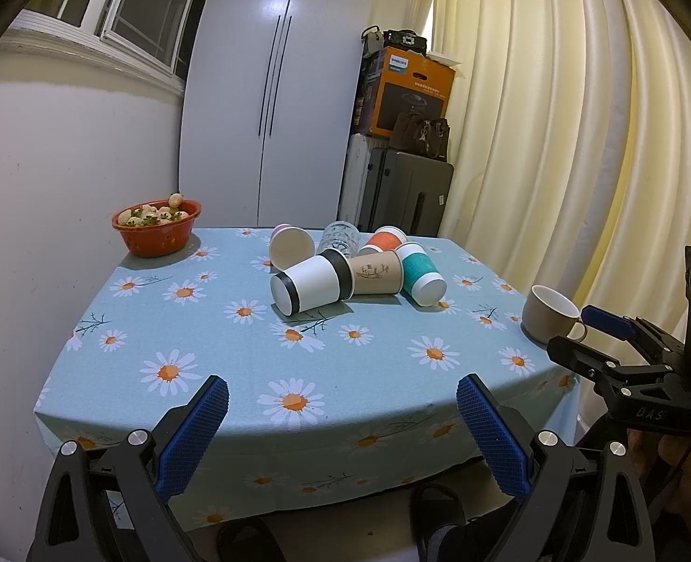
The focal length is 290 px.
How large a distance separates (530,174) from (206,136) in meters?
1.642

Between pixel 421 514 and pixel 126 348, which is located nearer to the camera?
pixel 126 348

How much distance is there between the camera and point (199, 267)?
0.437 meters

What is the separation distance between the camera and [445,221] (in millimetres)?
1434

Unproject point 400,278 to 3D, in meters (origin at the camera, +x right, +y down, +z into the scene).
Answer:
(0.079, -0.003, 0.414)

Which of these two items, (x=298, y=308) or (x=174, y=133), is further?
(x=174, y=133)

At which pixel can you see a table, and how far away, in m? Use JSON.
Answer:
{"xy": [125, 341], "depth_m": 0.257}

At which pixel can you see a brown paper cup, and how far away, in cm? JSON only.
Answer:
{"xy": [375, 278], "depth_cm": 40.7}

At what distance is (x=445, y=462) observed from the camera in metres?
0.383

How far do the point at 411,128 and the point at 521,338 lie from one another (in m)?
1.200

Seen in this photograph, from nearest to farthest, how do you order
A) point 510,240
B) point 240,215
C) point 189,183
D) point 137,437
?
1. point 137,437
2. point 510,240
3. point 189,183
4. point 240,215

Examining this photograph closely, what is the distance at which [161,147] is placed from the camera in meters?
1.115

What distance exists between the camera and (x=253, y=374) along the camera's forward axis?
26.4 centimetres

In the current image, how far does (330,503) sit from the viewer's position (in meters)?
0.337

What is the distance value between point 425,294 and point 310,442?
10.66 inches

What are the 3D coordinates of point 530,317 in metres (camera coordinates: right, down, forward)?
(0.297, 0.055, 0.389)

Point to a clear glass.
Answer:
(341, 237)

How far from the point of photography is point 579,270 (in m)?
0.718

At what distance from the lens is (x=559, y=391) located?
37.7 centimetres

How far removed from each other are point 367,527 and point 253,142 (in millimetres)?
1761
